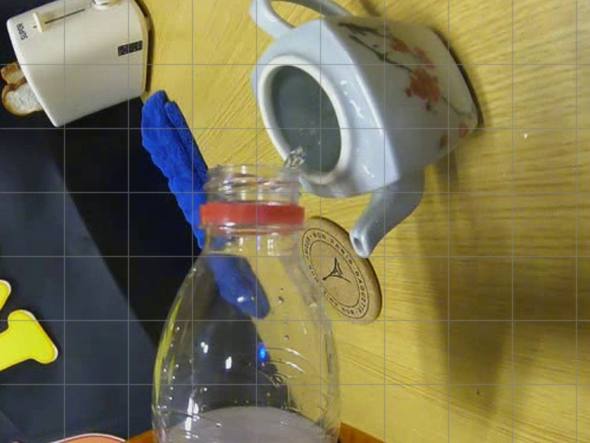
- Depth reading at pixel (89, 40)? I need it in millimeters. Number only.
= 320
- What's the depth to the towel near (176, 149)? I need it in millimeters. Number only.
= 444
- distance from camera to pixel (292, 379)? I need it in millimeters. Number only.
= 88
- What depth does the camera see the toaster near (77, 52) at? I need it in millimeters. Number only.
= 322
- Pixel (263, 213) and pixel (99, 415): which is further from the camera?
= pixel (99, 415)
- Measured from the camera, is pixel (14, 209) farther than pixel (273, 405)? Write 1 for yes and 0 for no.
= 1
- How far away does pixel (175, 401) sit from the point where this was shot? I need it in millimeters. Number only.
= 86
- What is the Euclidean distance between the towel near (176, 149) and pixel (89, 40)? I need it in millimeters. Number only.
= 189
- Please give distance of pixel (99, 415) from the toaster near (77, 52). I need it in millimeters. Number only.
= 626
